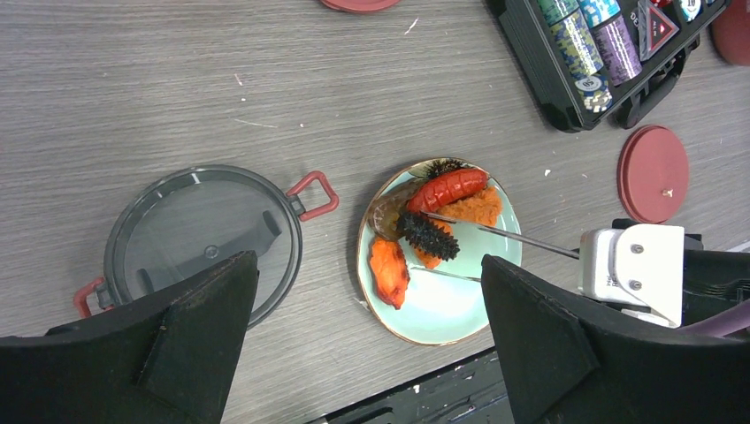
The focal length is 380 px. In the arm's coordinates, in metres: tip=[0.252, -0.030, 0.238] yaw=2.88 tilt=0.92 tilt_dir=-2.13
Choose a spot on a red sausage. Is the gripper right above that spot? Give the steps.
Red sausage: pixel (456, 185)
Spot straight below the gripper: (295, 235)
Error right in the image ≈ 0.164 m
Error up in the image ≈ 0.046 m
Image right, in the arm's axes = (cos(yaw), sin(yaw)) = (cos(2.88), sin(2.88)) = (-0.966, 0.259)
Image up, in the arm's axes = (-sin(yaw), cos(yaw)) = (-0.259, -0.966)
Move = error right × image right + error up × image up = 0.164 × (-0.966, 0.259) + 0.046 × (-0.259, -0.966) = (-0.170, -0.002) m
Target = tip + move = (0.252, -0.030) + (-0.170, -0.002) = (0.082, -0.032) m
Length of the move = √((-0.170)² + (-0.002)²) = 0.170 m
Lined up (within 0.02 m)? 0.170 ≥ 0.02, so no
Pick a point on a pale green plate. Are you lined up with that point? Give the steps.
Pale green plate: pixel (441, 315)
Spot straight below the gripper: (295, 235)
Error right in the image ≈ 0.168 m
Error up in the image ≈ -0.094 m
Image right, in the arm's axes = (cos(yaw), sin(yaw)) = (cos(2.88), sin(2.88)) = (-0.966, 0.259)
Image up, in the arm's axes = (-sin(yaw), cos(yaw)) = (-0.259, -0.966)
Move = error right × image right + error up × image up = 0.168 × (-0.966, 0.259) + (-0.094) × (-0.259, -0.966) = (-0.138, 0.134) m
Target = tip + move = (0.252, -0.030) + (-0.138, 0.134) = (0.114, 0.104) m
Length of the move = √((-0.138)² + 0.134²) = 0.192 m
Lined up (within 0.02 m)? 0.192 ≥ 0.02, so no
